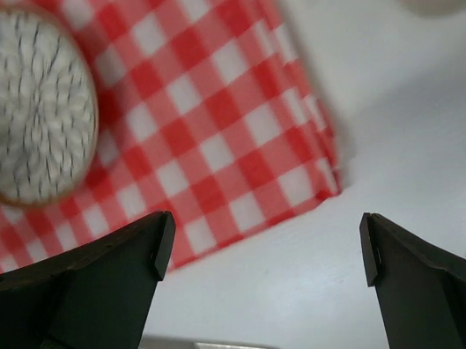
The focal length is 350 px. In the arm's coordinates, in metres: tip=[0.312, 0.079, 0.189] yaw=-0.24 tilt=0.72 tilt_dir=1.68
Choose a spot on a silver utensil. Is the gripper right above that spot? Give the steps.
Silver utensil: at (159, 345)
Going straight down, the gripper lands at: (324, 166)
Error right in the picture ≈ -0.195 m
Error up in the picture ≈ -0.230 m
Picture right, in the arm's axes = (cos(yaw), sin(yaw)) = (cos(-0.24), sin(-0.24)) = (0.971, -0.238)
Picture up, in the arm's axes = (-sin(yaw), cos(yaw)) = (0.238, 0.971)
Move = error right × picture right + error up × picture up = -0.195 × (0.971, -0.238) + (-0.230) × (0.238, 0.971) = (-0.244, -0.177) m
New position = tip + move = (0.312, 0.079) + (-0.244, -0.177) = (0.068, -0.098) m
Length of the move = √((-0.244)² + (-0.177)²) = 0.301 m
Lined up (within 0.02 m)? 0.301 ≥ 0.02, so no
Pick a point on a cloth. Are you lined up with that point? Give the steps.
Cloth: at (217, 135)
Going straight down, the gripper lands at: (324, 166)
Error right in the picture ≈ -0.106 m
Error up in the picture ≈ 0.022 m
Picture right, in the arm's axes = (cos(yaw), sin(yaw)) = (cos(-0.24), sin(-0.24)) = (0.971, -0.238)
Picture up, in the arm's axes = (-sin(yaw), cos(yaw)) = (0.238, 0.971)
Move = error right × picture right + error up × picture up = -0.106 × (0.971, -0.238) + 0.022 × (0.238, 0.971) = (-0.098, 0.047) m
New position = tip + move = (0.312, 0.079) + (-0.098, 0.047) = (0.214, 0.126) m
Length of the move = √((-0.098)² + 0.047²) = 0.109 m
Lined up (within 0.02 m)? 0.109 ≥ 0.02, so no
